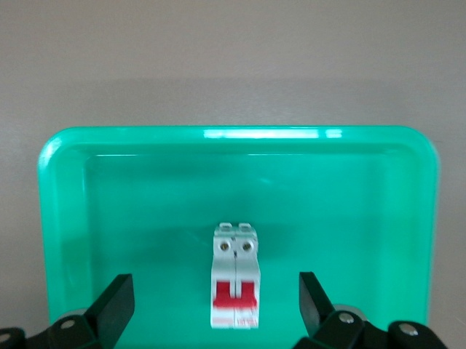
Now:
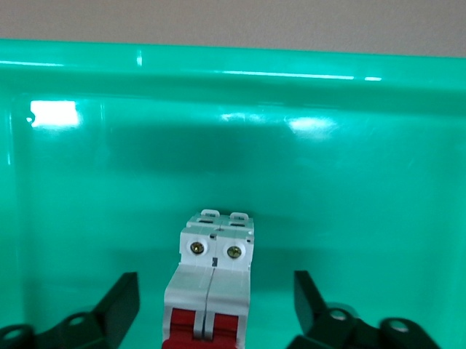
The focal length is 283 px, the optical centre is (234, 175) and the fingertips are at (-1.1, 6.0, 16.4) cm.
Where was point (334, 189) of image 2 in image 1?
[303, 203]
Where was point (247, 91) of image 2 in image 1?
[243, 148]
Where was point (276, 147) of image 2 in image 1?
[263, 179]
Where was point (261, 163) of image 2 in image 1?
[255, 190]
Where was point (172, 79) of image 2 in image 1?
[196, 144]
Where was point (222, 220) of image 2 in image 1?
[235, 229]
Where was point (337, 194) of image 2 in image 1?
[305, 206]
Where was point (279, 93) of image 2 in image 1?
[264, 148]
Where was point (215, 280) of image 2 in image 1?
[238, 263]
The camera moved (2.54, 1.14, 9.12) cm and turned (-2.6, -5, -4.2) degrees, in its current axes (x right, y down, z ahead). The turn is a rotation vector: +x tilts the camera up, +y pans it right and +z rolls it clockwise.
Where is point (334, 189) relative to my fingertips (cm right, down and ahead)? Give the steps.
Same point in image 1: (303, 203)
Lens distortion: small
Without the rotation = (303, 203) rotated by (2.6, 5, 4.2) degrees = (328, 197)
Parallax in y = 197 - 189 = 8 px, too small to triangulate
Depth by eye ~ 16.8 cm
Right of the camera = (x - centre x) * depth / focal length = (334 - 234) * 16.8 / 283 = 5.9 cm
Down from the camera = (y - centre y) * depth / focal length = (189 - 175) * 16.8 / 283 = 0.8 cm
Offset = (right, down, depth) - fingertips = (5.9, 0.8, 16.8) - (-1.1, 6.0, 16.4) = (7.0, -5.2, 0.4) cm
Between the fingers? no
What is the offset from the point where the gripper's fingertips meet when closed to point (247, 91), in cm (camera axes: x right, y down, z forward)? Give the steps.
Same point in image 1: (243, 148)
Lens distortion: small
Without the rotation = (243, 148) rotated by (2.6, 5, 4.2) degrees = (270, 136)
Parallax in y = 136 - 91 = 45 px
Pixels from centre = 136 - 175 = -39 px
Depth = (focal length * move down - pixels from centre * move ahead) / parallax = (283 * 1.14 - (-39) * 9.12) / 45 = (322.62 - (-355.68)) / 45 = 678.3 / 45 = 15.1 cm
Right of the camera = (x - centre x) * depth / focal length = (247 - 234) * 15.1 / 283 = 0.7 cm
Down from the camera = (y - centre y) * depth / focal length = (91 - 175) * 15.1 / 283 = -4.5 cm
Offset = (right, down, depth) - fingertips = (0.7, -4.5, 15.1) - (-1.1, 6.0, 16.4) = (1.8, -10.5, -1.3) cm
Between the fingers? no
